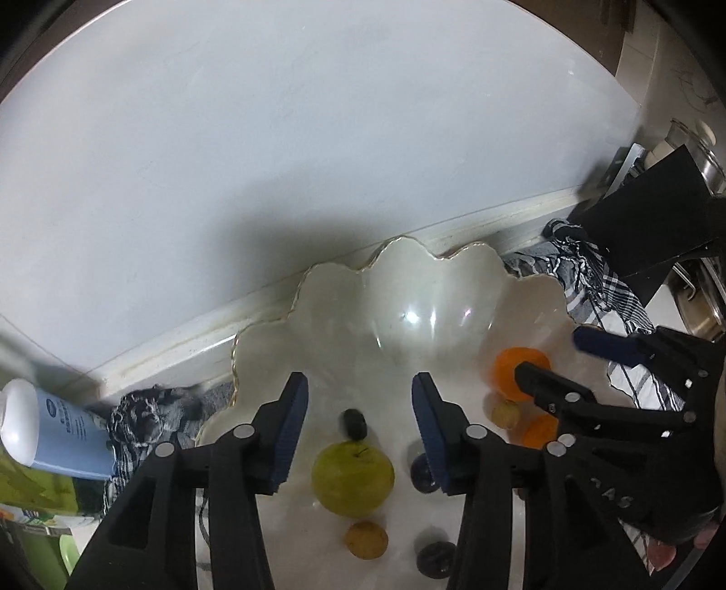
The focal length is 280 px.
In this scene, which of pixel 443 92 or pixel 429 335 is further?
pixel 429 335

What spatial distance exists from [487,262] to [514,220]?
4.13 inches

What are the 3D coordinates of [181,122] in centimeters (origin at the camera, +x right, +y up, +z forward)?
(-7.2, 7.5, 7.6)

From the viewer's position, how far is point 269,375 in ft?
0.516

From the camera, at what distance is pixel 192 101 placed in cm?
7.1

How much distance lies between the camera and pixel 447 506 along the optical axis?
0.152 metres

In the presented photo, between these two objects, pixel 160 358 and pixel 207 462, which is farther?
pixel 160 358

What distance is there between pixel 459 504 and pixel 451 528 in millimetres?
19

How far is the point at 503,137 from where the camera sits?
16.2 centimetres

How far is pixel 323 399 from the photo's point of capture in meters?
0.180

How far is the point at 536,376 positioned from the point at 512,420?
0.221 ft

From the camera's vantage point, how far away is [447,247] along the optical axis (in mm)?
220

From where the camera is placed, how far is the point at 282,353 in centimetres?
16.3

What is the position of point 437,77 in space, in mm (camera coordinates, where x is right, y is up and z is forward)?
(42, 123, 107)

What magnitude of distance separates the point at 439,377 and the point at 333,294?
0.100 metres

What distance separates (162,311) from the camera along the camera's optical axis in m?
0.148

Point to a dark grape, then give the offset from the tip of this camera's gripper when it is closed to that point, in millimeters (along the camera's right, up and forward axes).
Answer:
(354,423), offset (-3, -42, 45)

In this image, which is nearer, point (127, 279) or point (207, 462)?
point (207, 462)
